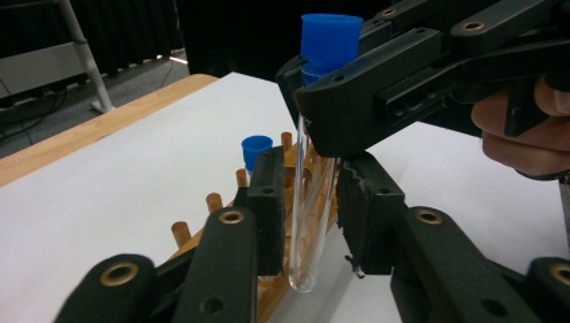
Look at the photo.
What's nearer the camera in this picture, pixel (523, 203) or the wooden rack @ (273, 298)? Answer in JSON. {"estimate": "wooden rack @ (273, 298)"}
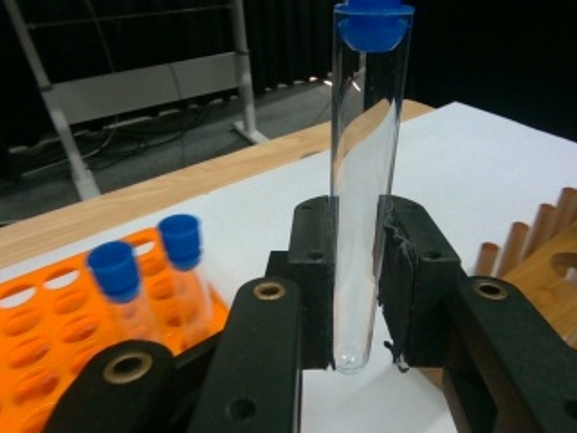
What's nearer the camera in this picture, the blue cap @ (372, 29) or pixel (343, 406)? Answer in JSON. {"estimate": "blue cap @ (372, 29)"}
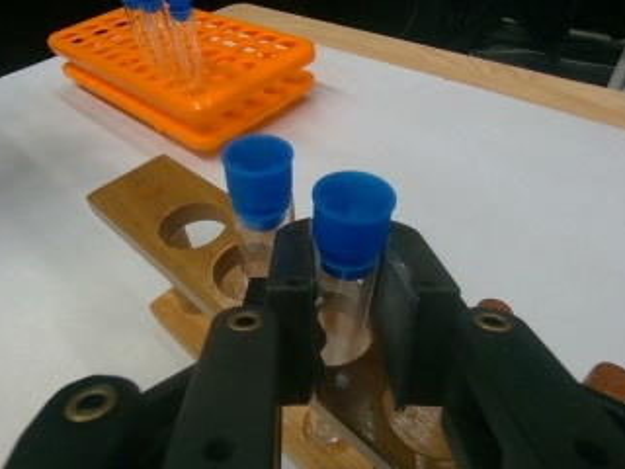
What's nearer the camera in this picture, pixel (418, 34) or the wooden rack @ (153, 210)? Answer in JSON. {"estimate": "wooden rack @ (153, 210)"}
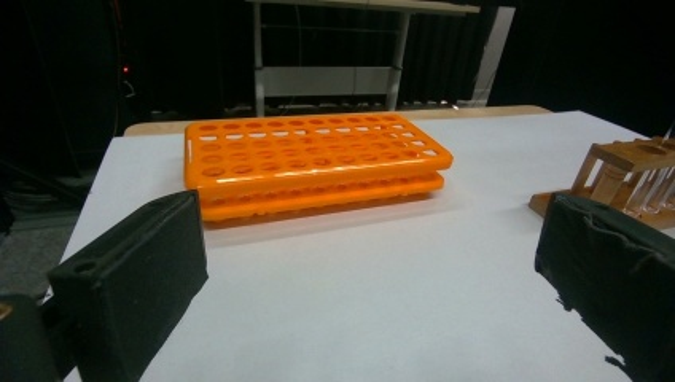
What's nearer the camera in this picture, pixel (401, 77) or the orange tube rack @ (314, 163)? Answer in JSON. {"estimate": "orange tube rack @ (314, 163)"}
